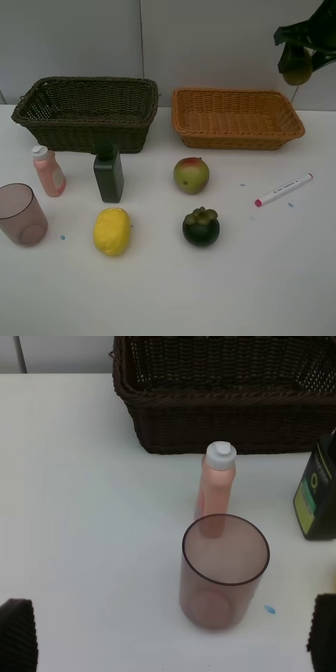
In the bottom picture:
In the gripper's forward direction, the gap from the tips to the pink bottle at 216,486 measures 10.8 inches.
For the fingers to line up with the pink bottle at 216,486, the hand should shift 2.0 inches to the right.
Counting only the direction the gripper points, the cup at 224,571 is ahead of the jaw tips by 8.8 inches.
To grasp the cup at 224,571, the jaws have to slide right.
